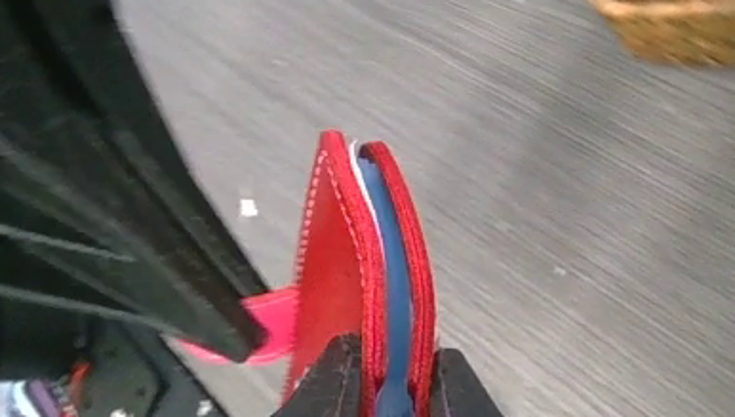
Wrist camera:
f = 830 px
Input: distance camera the spot at (61, 44)
Output: The camera is 173 mm from the spot at (61, 44).
Input: In this picture, how far from the camera is the spot at (530, 252)?
Output: The depth is 350 mm.
Input: Along the viewing direction, how far away is the spot at (402, 119)?
Output: Depth: 407 mm.
Input: How far back from the lens is the spot at (252, 67)?
Output: That's 486 mm.
Input: Tell me if the spot at (244, 277) is nearer to the camera than 400 mm.
Output: yes
Input: depth of the spot at (671, 107)
Output: Its depth is about 319 mm.
